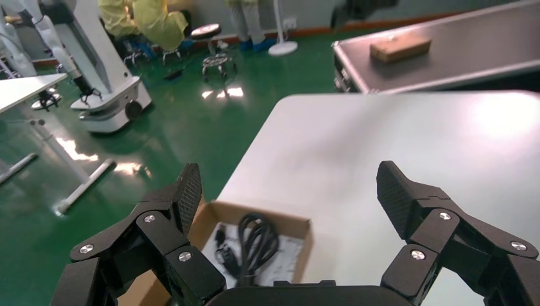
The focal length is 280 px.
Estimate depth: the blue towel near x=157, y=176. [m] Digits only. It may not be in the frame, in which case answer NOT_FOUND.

NOT_FOUND

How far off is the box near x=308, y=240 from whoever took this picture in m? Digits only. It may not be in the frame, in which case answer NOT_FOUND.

0.39

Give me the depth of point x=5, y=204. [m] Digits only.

1.85

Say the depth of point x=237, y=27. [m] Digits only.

3.28

